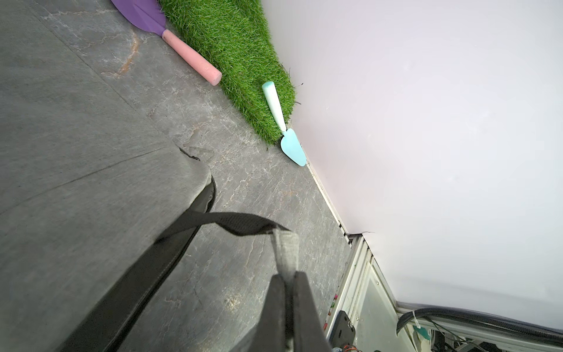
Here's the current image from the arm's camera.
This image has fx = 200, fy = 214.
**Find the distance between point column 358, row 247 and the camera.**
Maybe 60.0cm.

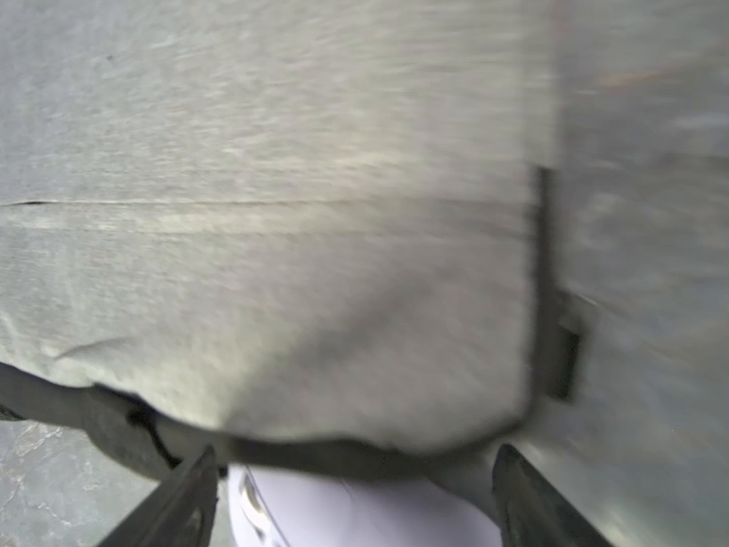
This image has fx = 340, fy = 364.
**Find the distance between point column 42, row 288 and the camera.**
Maybe 18.2cm.

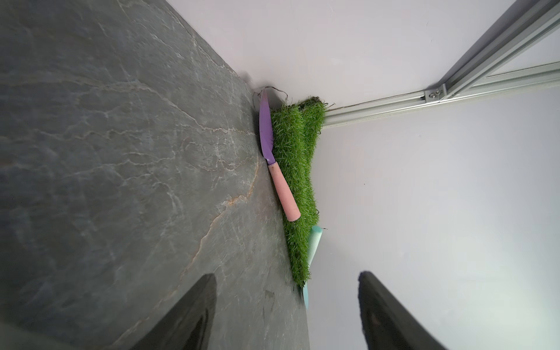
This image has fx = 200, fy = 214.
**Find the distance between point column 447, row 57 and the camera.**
Maybe 34.3cm.

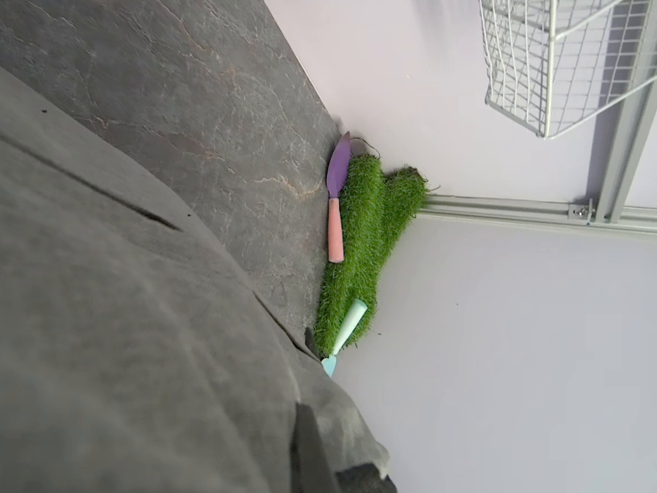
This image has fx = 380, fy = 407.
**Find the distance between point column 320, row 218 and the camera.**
Maybe 66.0cm.

